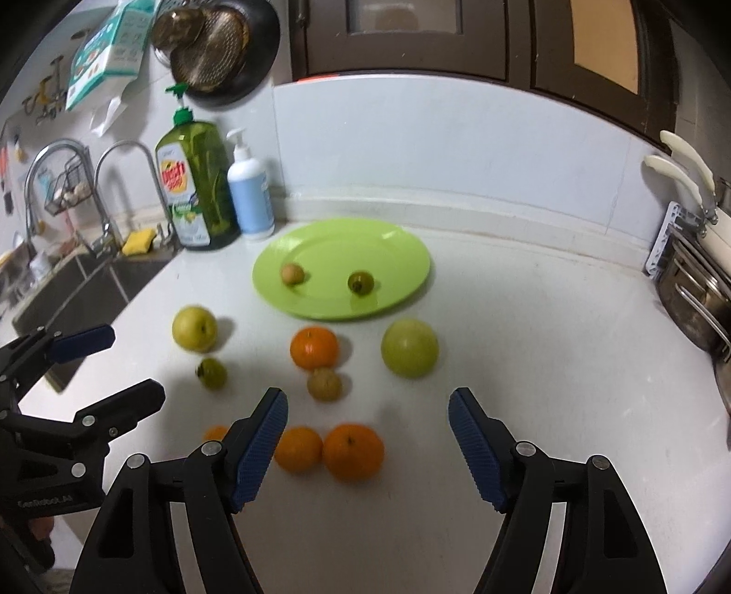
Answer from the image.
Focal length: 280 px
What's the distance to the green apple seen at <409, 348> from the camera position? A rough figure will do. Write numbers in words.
twenty-one centimetres
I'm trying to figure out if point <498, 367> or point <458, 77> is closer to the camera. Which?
point <498, 367>
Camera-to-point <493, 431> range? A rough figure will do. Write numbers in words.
eight centimetres
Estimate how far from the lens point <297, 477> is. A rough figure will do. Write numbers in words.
seventeen centimetres
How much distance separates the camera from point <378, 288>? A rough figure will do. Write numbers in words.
thirty-two centimetres
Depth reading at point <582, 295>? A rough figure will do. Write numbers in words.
thirty-one centimetres
